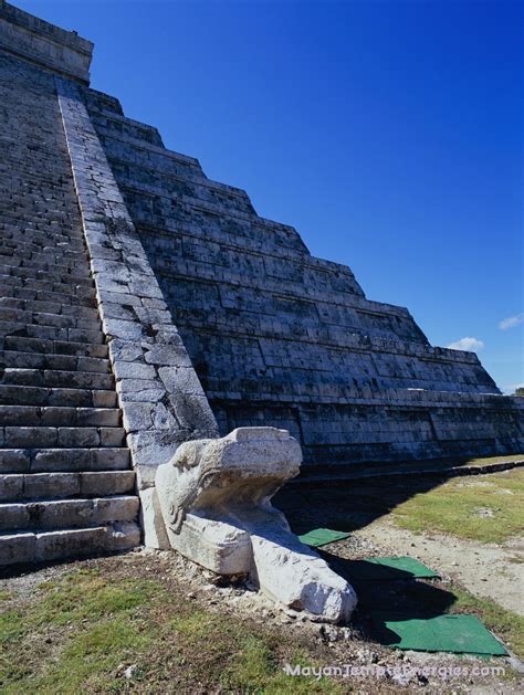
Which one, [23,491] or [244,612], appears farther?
[23,491]

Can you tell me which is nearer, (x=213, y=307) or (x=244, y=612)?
(x=244, y=612)

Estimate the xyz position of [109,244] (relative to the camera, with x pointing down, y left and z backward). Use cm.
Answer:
(-184, 272, -799)

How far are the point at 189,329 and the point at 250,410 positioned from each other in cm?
235

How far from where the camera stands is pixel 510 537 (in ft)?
17.4

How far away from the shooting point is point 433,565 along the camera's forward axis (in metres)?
4.51

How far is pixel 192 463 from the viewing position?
3580 mm

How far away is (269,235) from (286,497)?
11946 millimetres

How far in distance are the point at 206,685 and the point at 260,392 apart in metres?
6.59

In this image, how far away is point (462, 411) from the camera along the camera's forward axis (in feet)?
42.4

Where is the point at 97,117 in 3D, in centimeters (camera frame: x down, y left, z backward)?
(-953, 680, -1853)

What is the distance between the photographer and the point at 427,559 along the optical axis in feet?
15.3

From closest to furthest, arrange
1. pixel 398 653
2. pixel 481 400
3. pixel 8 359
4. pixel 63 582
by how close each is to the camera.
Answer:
1. pixel 398 653
2. pixel 63 582
3. pixel 8 359
4. pixel 481 400

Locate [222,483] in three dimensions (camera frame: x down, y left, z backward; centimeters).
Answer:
(103, 30, -339)

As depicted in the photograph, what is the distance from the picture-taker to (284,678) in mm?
2285

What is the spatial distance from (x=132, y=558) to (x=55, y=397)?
209 cm

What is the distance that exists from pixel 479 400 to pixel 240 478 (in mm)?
12111

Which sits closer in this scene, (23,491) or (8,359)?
(23,491)

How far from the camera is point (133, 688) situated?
2.21 m

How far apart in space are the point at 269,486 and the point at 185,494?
26.8 inches

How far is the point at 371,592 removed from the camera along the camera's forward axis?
12.2 feet

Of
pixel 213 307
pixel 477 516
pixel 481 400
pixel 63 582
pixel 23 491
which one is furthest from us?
pixel 481 400

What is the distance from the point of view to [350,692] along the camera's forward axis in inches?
88.3
